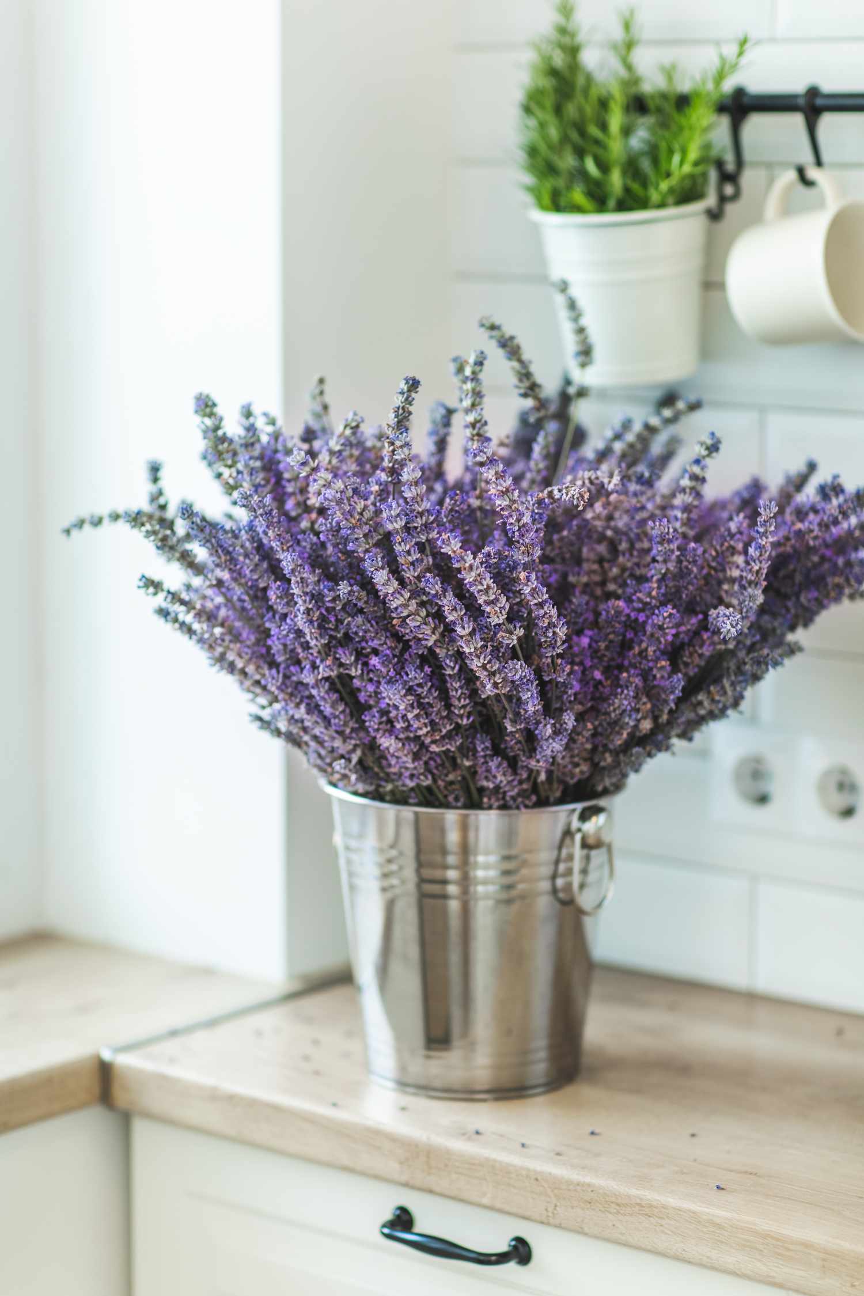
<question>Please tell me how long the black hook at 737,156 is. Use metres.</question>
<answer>I'd say 0.10m.</answer>
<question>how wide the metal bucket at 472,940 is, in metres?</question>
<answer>0.20m wide.</answer>
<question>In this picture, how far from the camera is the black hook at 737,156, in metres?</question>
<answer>1.90m, roughly.</answer>
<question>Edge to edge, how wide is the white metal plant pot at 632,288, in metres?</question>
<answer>It measures about 0.13m.</answer>
